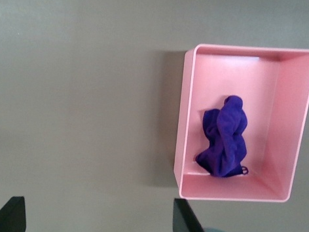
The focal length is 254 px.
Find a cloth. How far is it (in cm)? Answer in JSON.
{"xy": [225, 137], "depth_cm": 54.8}
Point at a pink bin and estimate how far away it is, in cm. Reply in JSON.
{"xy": [293, 117], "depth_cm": 52.8}
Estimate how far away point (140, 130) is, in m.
0.61
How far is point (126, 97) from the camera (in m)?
0.59
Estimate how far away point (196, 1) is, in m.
0.55
